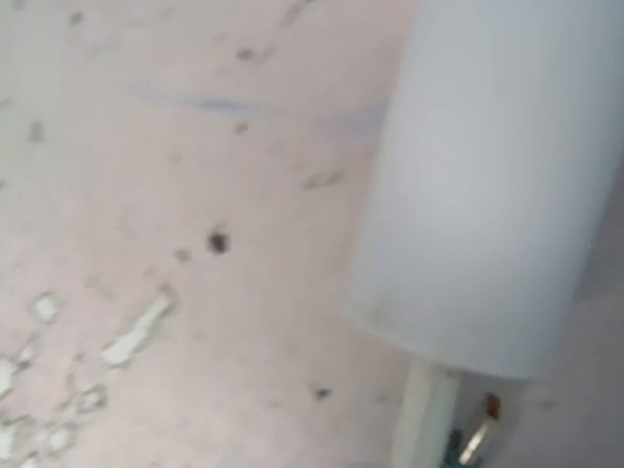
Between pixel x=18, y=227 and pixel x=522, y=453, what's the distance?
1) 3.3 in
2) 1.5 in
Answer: 1)
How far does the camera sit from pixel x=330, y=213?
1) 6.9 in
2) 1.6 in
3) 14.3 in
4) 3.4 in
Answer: 4)
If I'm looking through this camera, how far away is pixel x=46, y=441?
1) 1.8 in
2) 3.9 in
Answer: 2)
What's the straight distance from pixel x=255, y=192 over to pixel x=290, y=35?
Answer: 0.8 in
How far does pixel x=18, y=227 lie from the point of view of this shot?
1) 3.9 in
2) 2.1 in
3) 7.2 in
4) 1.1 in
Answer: 1)
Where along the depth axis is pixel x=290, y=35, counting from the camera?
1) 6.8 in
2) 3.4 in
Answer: 2)
